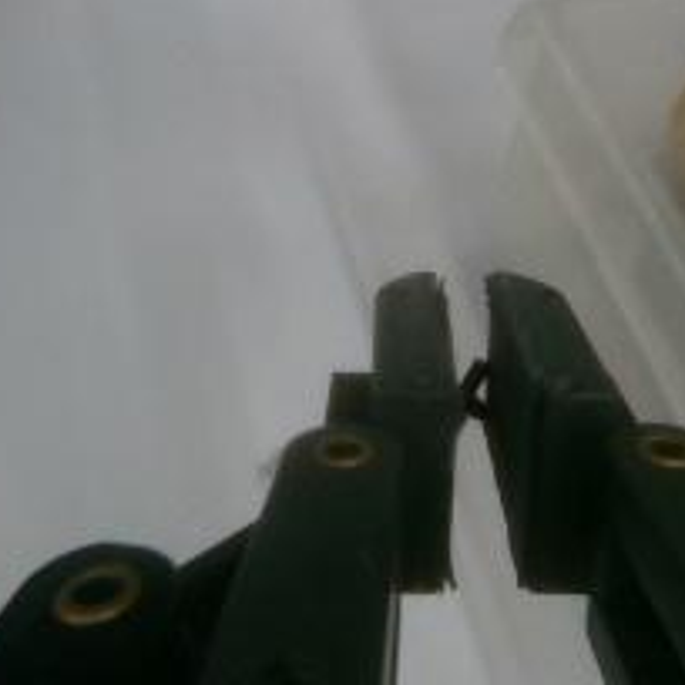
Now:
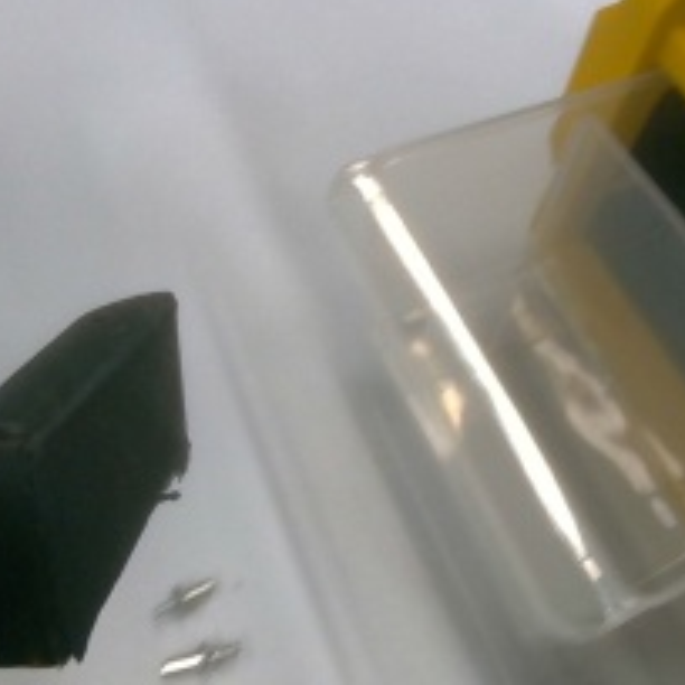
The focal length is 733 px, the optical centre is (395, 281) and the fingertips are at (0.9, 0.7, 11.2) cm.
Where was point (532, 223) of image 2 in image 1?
[677, 104]
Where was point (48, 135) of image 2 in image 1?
out of view
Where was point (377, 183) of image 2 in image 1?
[552, 26]
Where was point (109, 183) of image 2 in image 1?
[215, 29]
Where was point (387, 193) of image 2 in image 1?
[559, 39]
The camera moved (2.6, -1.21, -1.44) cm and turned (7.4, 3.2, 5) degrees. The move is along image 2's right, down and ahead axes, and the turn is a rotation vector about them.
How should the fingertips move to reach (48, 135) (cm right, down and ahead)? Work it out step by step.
Match in image 1: out of view, so can't triangulate
Depth ≈ 30.8 cm
Right of the camera = (x - centre x) × depth / focal length = (48 - 395) × 30.8 / 733 = -14.6 cm
Down from the camera = (y - centre y) × depth / focal length = (135 - 281) × 30.8 / 733 = -6.1 cm
Offset = (right, down, depth) - fingertips = (-14.6, -6.1, 30.8) - (0.9, 0.7, 11.2) = (-15.5, -6.8, 19.6) cm
If I closed now, would that point be between the fingertips? no
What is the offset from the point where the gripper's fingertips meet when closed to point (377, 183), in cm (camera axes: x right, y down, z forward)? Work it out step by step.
Match in image 1: (552, 26)
Lens distortion: small
With the camera's turn undone = (552, 26) rotated by (-7.4, -3.2, -5) degrees = (487, 120)
Shift in x = 487 - 377 = 110 px
Pixels from centre = 487 - 395 = 92 px
Depth = (focal length × move right - pixels from centre × move ahead) / shift = (733 × 2.6 - 92 × (-1.44)) / 110 = (1905.8 - (-132.48)) / 110 = 2038.28 / 110 = 18.5 cm
Right of the camera = (x - centre x) × depth / focal length = (377 - 395) × 18.5 / 733 = -0.5 cm
Down from the camera = (y - centre y) × depth / focal length = (183 - 281) × 18.5 / 733 = -2.5 cm
Offset = (right, down, depth) - fingertips = (-0.5, -2.5, 18.5) - (0.9, 0.7, 11.2) = (-1.4, -3.2, 7.3) cm
If I closed now, would that point be between the fingertips? no
